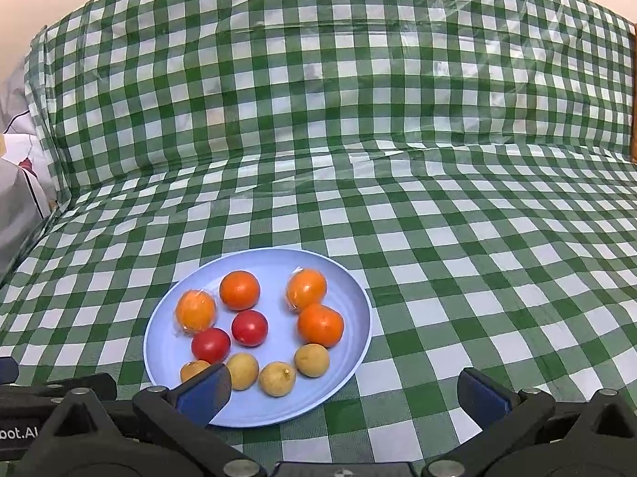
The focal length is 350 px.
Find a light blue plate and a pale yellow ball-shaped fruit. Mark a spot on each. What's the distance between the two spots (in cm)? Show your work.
Light blue plate: pixel (165, 347), depth ≈ 28.0 cm
Pale yellow ball-shaped fruit: pixel (243, 366), depth ≈ 25.2 cm
Difference across the image ≈ 8.4 cm
Depth difference = 28.0 − 25.2 = 2.8 cm
Total distance = √(difference across the image² + depth difference²) = √(8.4² + 2.8²) = 8.9 cm
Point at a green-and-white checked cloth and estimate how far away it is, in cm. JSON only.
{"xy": [431, 133], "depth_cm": 62.9}
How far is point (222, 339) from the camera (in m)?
0.271
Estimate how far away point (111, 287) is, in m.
0.358
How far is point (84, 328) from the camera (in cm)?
30.7
